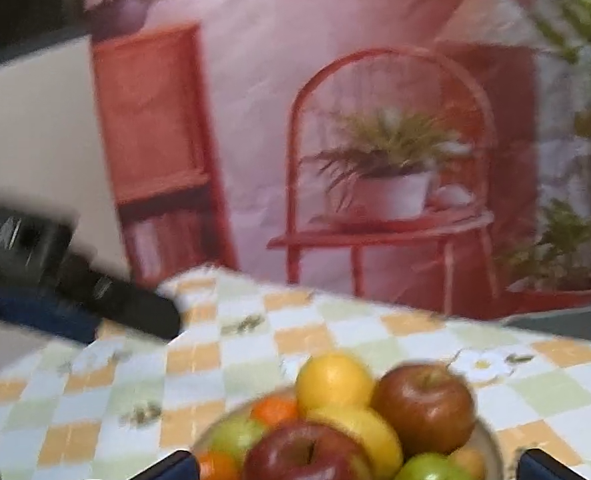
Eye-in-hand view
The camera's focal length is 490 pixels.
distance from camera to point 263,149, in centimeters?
90 centimeters
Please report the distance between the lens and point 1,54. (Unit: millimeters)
1135 millimeters
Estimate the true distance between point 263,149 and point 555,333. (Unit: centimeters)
80 centimeters
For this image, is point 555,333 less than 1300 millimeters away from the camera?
yep
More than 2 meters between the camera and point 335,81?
nope
